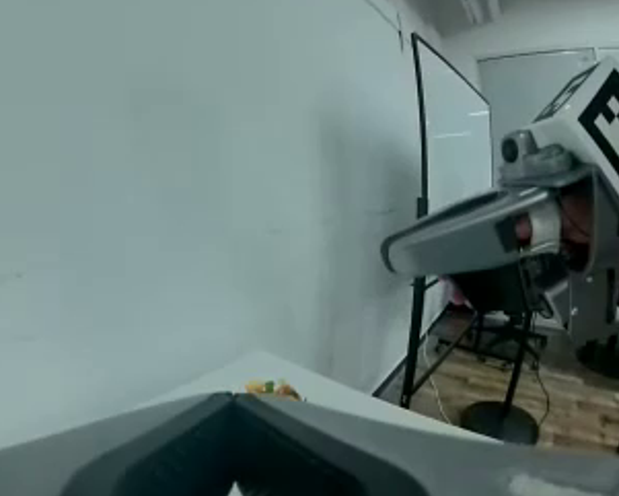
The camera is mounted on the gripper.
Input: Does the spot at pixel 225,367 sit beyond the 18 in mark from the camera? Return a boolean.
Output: true
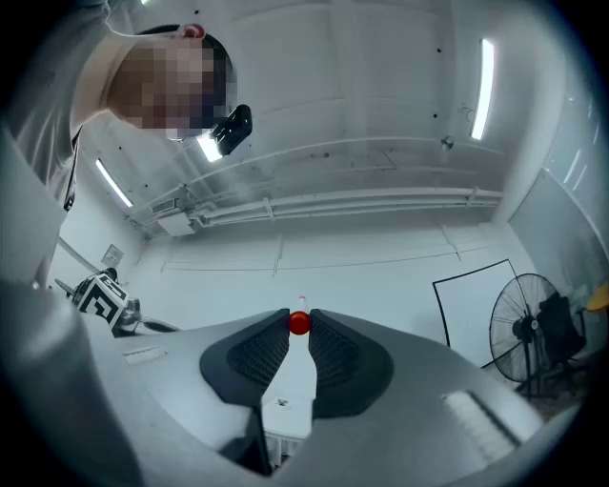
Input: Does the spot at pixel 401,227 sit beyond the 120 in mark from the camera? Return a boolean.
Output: false
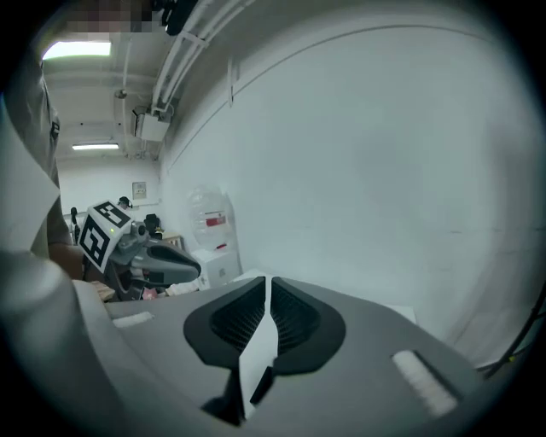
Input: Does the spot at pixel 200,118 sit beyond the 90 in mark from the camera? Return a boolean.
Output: false
